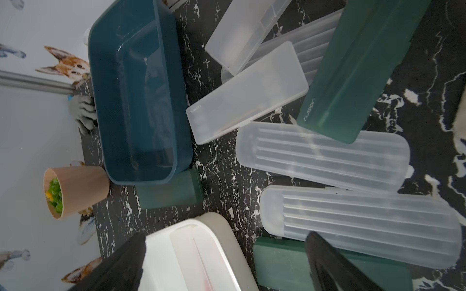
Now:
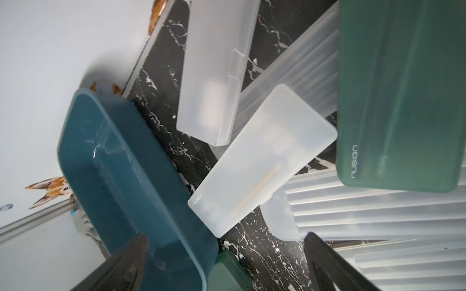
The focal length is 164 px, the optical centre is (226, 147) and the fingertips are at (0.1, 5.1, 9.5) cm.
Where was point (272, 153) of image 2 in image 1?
[262, 93]
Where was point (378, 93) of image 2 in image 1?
[341, 68]
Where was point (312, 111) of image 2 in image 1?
[300, 67]
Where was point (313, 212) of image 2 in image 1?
[271, 149]
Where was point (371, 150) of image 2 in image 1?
[321, 105]
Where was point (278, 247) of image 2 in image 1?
[235, 176]
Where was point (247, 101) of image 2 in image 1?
[261, 53]
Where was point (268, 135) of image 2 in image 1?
[265, 78]
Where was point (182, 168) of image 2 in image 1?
[190, 91]
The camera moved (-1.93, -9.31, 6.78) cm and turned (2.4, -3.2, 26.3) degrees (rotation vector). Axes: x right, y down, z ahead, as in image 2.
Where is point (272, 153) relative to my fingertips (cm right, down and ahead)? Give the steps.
Match in image 1: (262, 93)
Lens distortion: small
Corrected for the turn = (262, 93) rotated by (-2.4, 3.2, -26.3) degrees = (245, 88)
Parallax in y = 88 - 153 = -65 px
Pixels from centre = 88 - 147 = -59 px
Depth = (focal length * move down - pixels from centre * move ahead) / parallax = (164 * (-9.31) - (-59) * 6.78) / (-65) = (-1526.84 - (-400.02)) / (-65) = -1126.82 / (-65) = 17.3 cm
Right of the camera = (x - centre x) * depth / focal length = (272 - 226) * 17.3 / 164 = 4.9 cm
Down from the camera = (y - centre y) * depth / focal length = (153 - 147) * 17.3 / 164 = 0.6 cm
From the fingertips = (right, down, depth) - fingertips = (4.9, 0.6, 17.3) - (0.1, 5.1, 9.5) = (4.8, -4.5, 7.8) cm
Between the fingers? no
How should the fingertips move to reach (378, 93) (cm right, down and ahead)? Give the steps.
Match in image 1: (341, 68)
Lens distortion: small
Corrected for the turn = (341, 68) rotated by (-2.4, 3.2, -26.3) degrees = (305, 29)
Parallax in x = 305 - 378 = -73 px
Pixels from centre = 305 - 226 = 79 px
Depth = (focal length * move right - pixels from centre * move ahead) / parallax = (164 * (-1.93) - 79 * 6.78) / (-73) = (-316.52 - 535.62) / (-73) = -852.14 / (-73) = 11.7 cm
Right of the camera ≈ 11.0 cm
Down from the camera ≈ -3.6 cm
From the fingertips = (right, down, depth) - fingertips = (11.0, -3.6, 11.7) - (0.1, 5.1, 9.5) = (10.9, -8.7, 2.2) cm
Between the fingers? no
